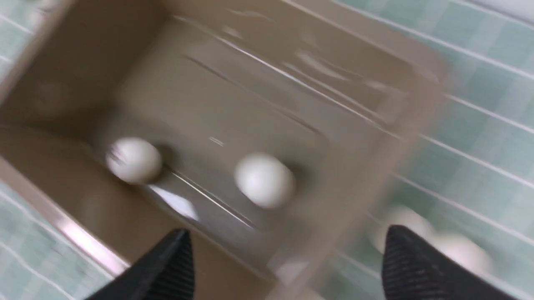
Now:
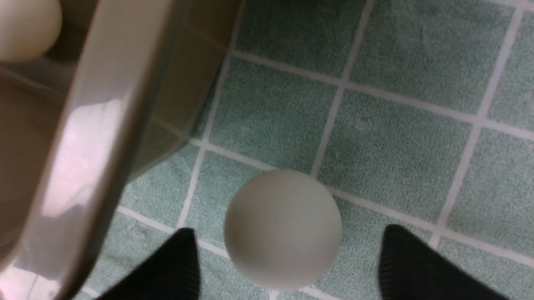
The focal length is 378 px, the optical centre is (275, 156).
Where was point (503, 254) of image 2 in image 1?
out of view
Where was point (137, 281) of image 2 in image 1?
on the gripper
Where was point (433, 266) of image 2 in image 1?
on the gripper
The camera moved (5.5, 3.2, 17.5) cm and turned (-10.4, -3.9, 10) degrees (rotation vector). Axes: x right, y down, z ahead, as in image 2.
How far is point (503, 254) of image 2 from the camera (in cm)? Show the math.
In image 1: out of view, so can't triangulate
Depth ≈ 13.2 cm
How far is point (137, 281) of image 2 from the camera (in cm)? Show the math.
In image 1: it moves with the camera, so can't triangulate
Depth ≈ 8.5 cm
